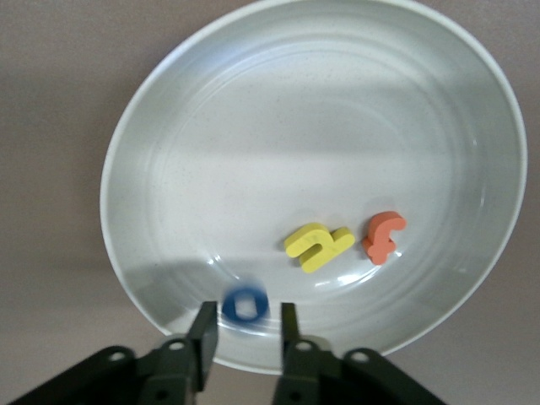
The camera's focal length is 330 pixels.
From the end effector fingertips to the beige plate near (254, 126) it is 10 cm.
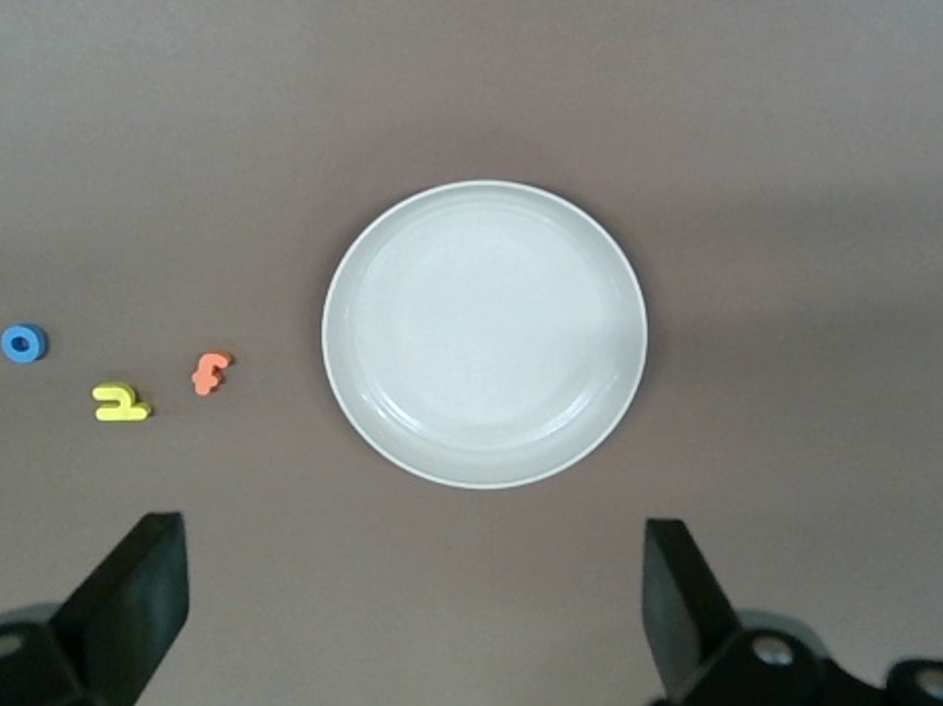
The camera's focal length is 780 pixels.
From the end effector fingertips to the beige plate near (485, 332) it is 33 cm.
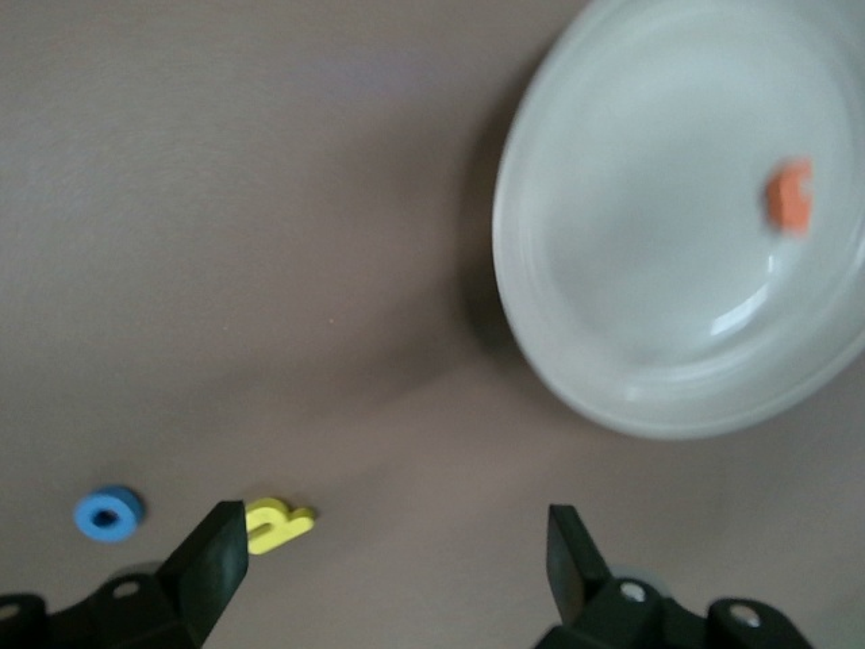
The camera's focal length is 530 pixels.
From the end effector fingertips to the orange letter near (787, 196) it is 21 cm.
